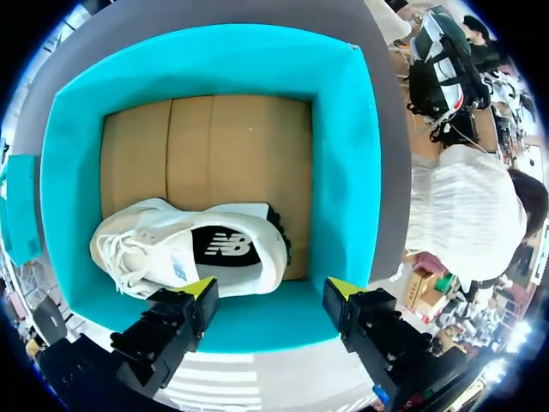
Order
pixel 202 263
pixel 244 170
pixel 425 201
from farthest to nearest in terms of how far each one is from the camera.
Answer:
pixel 425 201, pixel 244 170, pixel 202 263

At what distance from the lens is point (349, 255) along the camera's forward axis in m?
0.165

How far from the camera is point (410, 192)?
0.991 feet

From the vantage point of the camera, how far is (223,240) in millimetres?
207

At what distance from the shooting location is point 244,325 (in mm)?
164

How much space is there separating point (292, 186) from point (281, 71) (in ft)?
0.509

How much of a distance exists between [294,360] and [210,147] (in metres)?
1.882

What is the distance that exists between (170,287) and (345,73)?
282 millimetres

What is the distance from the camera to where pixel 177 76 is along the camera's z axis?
0.151 metres

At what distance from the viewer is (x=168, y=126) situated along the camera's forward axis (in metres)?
0.212

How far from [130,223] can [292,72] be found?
0.258 m

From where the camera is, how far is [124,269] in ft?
0.459

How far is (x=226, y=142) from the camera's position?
0.230 metres

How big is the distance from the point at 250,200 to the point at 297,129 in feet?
0.403

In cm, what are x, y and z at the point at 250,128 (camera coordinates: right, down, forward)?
(-3.0, -11.3, 23.2)

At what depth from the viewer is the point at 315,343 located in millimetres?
140

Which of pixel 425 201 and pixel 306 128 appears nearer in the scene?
pixel 306 128

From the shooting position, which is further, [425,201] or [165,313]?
[425,201]

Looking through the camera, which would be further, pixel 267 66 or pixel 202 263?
pixel 202 263

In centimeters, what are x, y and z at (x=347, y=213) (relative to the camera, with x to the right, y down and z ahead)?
(7.5, 0.3, 17.0)

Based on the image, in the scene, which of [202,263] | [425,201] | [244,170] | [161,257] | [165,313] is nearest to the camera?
[165,313]

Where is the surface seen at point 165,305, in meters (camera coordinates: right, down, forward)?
(-0.050, 0.044, 0.065)

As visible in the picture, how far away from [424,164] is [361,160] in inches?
24.64
